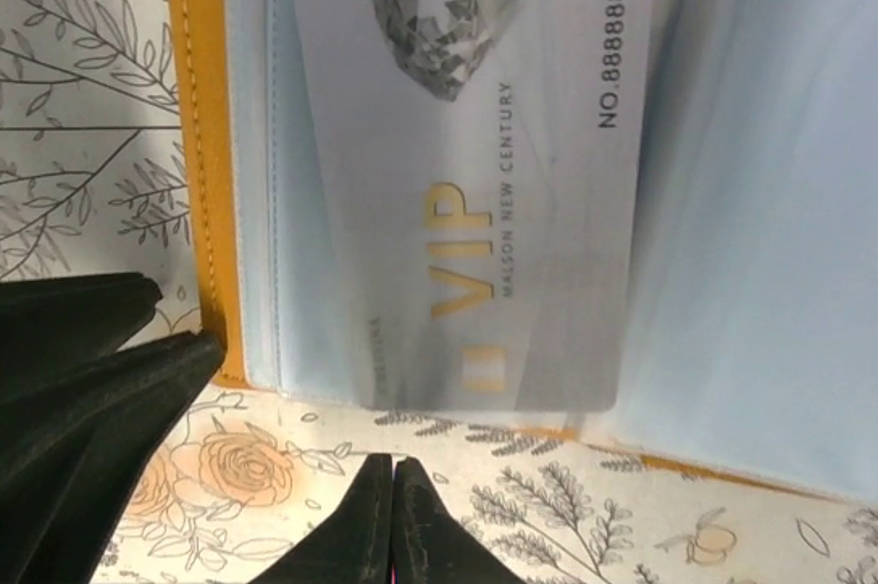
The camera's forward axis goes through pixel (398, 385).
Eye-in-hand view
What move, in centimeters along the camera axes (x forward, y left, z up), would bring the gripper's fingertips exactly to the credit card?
-3.7, -1.3, 6.6

